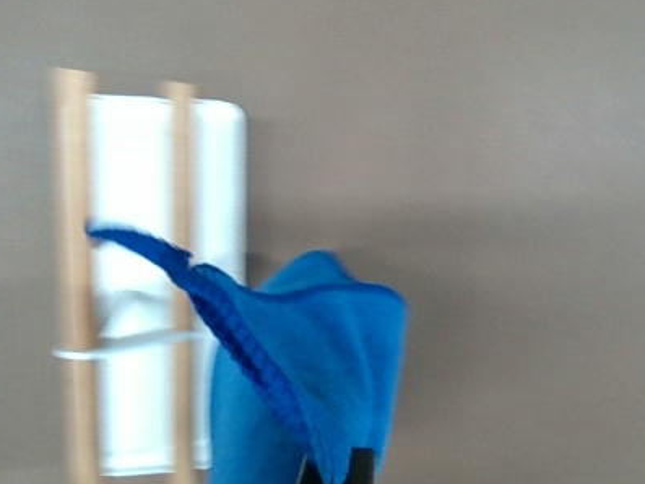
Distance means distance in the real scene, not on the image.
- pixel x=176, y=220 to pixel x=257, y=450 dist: 16.4 cm.
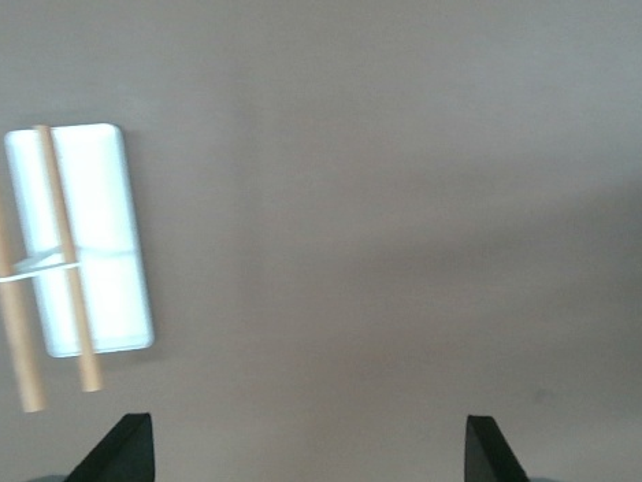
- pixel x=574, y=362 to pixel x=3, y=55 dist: 70.9 cm.
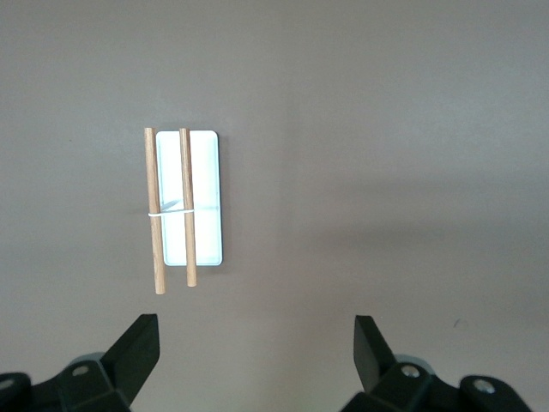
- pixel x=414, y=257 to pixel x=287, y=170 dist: 28.4 cm.
